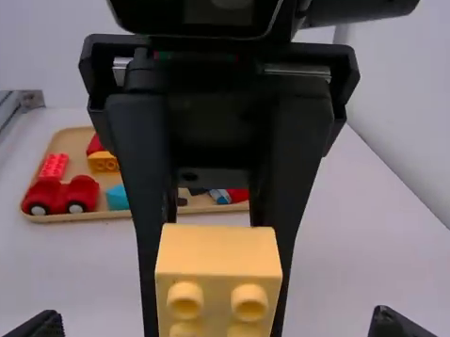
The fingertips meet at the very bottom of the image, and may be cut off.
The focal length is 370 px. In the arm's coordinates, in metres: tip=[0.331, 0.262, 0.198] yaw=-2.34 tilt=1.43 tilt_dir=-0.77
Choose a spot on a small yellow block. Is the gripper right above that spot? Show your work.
Small yellow block: pixel (218, 256)
Spot straight below the gripper: (215, 328)
Gap right in the image: about -0.001 m
Gap up in the image: about 0.012 m
Image right, in the arm's axes = (cos(yaw), sin(yaw)) = (cos(-2.34), sin(-2.34)) = (-0.696, -0.718)
Image up, in the arm's axes = (-sin(yaw), cos(yaw)) = (0.718, -0.696)
Move = gap right * image right + gap up * image up = -0.001 * (-0.696, -0.718) + 0.012 * (0.718, -0.696) = (0.009, -0.008) m
New position = tip + move = (0.331, 0.262) + (0.009, -0.008) = (0.340, 0.254) m
Length of the move = sqrt(0.009^2 + (-0.008)^2) = 0.012 m
Lined up (within 0.02 m)? 0.012 < 0.02, so yes
